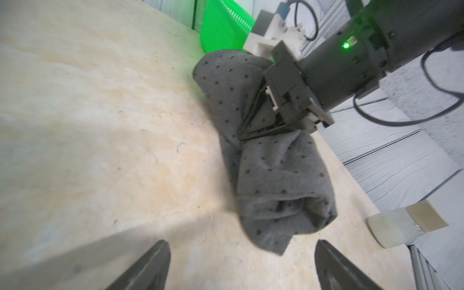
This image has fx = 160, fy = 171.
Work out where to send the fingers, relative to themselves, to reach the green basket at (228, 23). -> Left 12 millimeters; up 143 millimeters; forward 266 millimeters
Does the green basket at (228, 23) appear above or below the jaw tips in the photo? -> Above
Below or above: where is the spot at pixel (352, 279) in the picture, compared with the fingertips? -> Below
